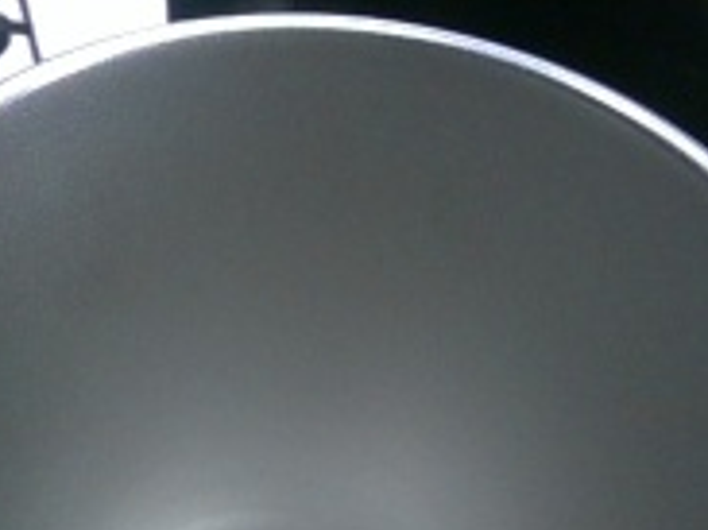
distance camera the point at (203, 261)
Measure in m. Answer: 0.097m
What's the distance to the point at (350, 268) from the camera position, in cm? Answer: 10.2cm
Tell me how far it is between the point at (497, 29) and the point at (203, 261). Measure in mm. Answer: 1439mm
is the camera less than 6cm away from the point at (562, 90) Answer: No
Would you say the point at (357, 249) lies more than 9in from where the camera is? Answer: No
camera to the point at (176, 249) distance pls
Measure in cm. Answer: 9.5cm
